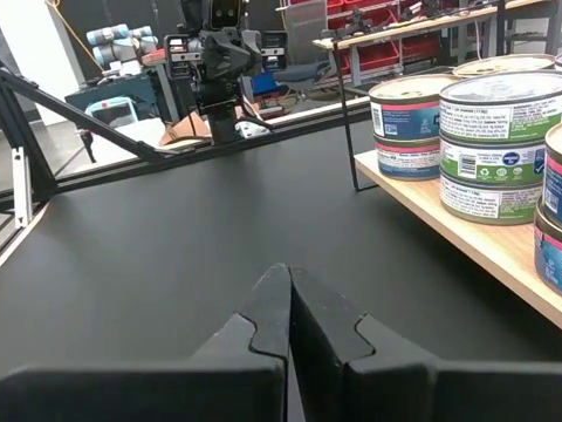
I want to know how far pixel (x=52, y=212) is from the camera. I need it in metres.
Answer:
approx. 0.629 m
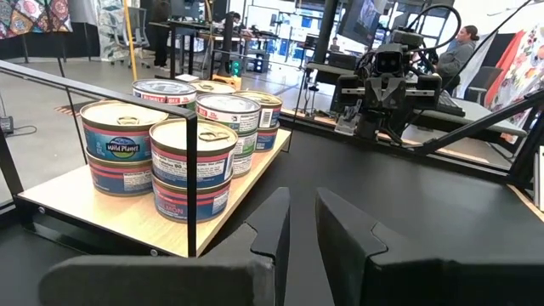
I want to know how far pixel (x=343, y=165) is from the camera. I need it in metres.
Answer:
approx. 0.599 m
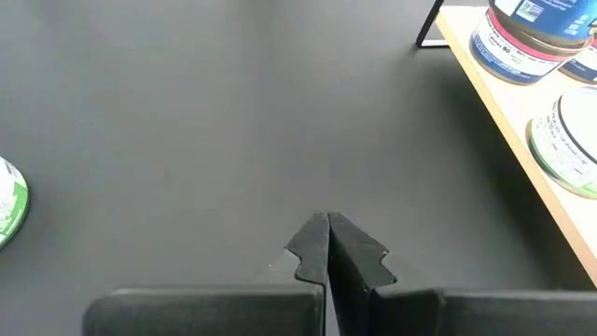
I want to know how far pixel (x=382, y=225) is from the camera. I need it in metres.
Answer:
approx. 0.236 m
